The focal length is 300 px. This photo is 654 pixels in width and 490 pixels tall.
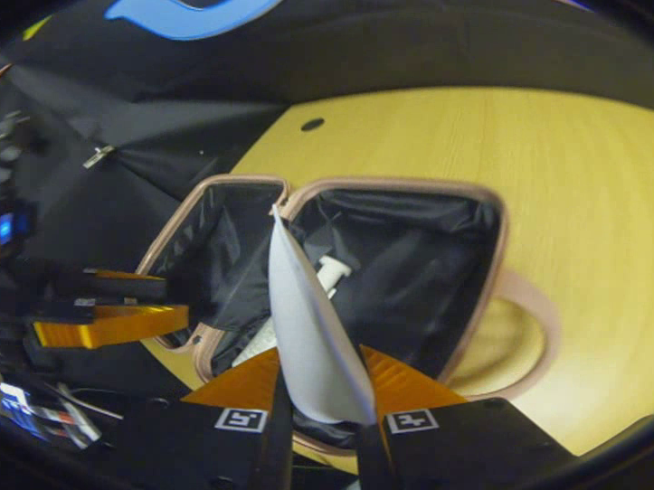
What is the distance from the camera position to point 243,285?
283mm

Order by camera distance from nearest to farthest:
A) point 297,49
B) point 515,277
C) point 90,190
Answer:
point 515,277 → point 297,49 → point 90,190

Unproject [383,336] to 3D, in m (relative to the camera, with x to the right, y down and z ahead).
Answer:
(0.051, 0.093, 0.243)

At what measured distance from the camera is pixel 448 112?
0.398m

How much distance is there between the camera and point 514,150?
30.6 centimetres

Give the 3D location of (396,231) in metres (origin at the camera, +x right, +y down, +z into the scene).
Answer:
(0.073, -0.016, 0.295)

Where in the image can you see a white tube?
[310, 336]

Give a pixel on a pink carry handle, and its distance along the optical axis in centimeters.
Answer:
(536, 336), 19.2 centimeters

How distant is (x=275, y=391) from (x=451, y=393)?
0.223ft

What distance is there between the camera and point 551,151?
0.906ft

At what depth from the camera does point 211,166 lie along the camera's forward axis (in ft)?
2.564

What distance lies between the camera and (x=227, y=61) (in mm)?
448

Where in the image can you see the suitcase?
(392, 183)

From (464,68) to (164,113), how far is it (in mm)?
675

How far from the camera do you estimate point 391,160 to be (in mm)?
397

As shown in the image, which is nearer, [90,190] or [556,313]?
[556,313]

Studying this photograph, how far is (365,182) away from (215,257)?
0.227 metres

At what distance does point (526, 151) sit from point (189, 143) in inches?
30.21

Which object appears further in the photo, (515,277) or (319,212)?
(319,212)

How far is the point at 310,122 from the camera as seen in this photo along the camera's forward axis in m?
0.574
